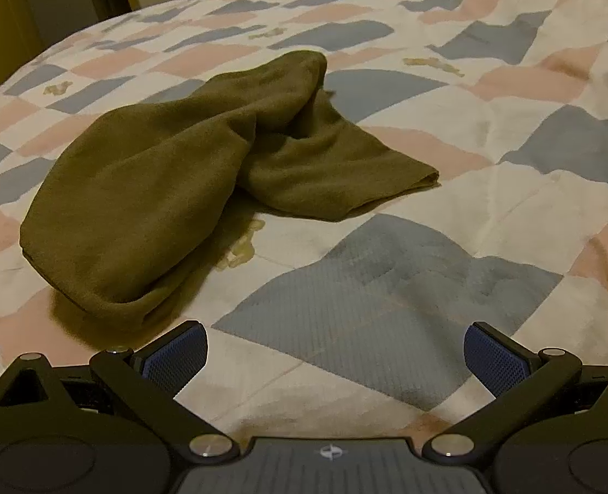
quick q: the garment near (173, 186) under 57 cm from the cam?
Yes
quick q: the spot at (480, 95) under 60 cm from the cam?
Yes
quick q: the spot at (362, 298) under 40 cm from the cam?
Yes
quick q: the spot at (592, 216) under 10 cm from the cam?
No
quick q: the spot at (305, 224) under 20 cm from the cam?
No
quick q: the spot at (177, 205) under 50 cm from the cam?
Yes
